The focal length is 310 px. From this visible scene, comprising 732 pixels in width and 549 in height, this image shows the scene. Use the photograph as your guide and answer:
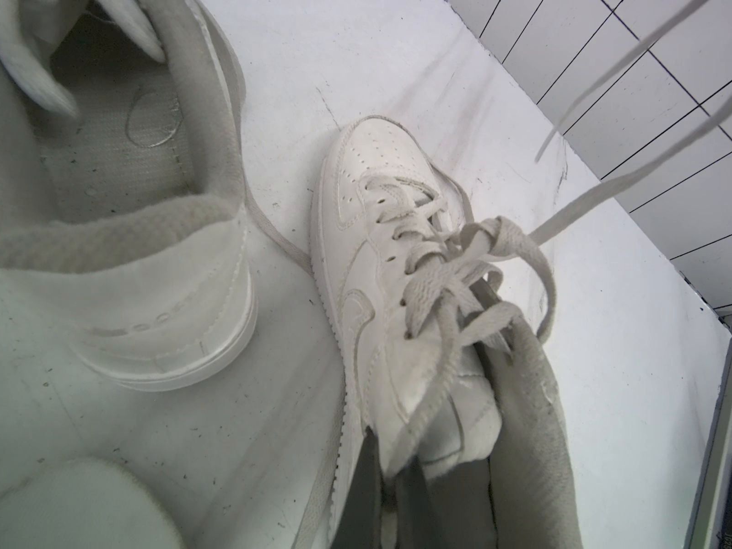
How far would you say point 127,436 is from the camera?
14.3 centimetres

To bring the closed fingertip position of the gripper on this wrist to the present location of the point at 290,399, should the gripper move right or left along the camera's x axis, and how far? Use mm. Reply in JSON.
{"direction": "left", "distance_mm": 45}

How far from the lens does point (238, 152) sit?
0.395 feet

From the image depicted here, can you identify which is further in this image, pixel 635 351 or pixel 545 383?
pixel 635 351

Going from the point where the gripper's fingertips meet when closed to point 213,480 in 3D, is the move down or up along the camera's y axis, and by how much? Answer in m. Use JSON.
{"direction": "down", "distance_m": 0.038}

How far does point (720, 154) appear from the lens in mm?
328

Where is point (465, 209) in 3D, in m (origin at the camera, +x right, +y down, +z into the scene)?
(0.089, -0.053, 0.265)

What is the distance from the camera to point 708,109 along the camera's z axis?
321mm

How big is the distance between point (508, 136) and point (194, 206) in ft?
1.120

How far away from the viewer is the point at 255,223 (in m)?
0.199

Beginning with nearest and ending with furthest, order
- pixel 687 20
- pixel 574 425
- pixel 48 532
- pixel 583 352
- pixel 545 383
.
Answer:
1. pixel 545 383
2. pixel 48 532
3. pixel 574 425
4. pixel 583 352
5. pixel 687 20

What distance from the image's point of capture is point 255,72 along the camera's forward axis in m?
0.247

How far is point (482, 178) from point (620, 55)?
0.876 ft

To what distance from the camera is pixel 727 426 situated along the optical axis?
26.5cm

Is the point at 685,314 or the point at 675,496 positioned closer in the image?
the point at 675,496

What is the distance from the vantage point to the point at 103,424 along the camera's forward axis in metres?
0.142

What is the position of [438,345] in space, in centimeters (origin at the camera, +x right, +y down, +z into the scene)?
(2.2, 1.9, 8.9)

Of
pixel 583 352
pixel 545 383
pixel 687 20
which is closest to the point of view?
pixel 545 383

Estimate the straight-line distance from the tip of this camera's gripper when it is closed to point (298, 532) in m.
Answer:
0.091

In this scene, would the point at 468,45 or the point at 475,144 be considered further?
the point at 468,45

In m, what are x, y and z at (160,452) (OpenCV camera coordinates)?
(-0.093, 0.076, 0.145)

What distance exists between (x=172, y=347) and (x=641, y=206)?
21.43 inches

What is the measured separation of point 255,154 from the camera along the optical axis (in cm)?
21.8

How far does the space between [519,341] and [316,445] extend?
0.119 m

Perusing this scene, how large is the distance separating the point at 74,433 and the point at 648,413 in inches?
15.06

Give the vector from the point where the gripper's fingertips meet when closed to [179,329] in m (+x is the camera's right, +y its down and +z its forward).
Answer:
(-0.062, -0.035, 0.003)

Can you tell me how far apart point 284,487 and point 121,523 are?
0.210 feet
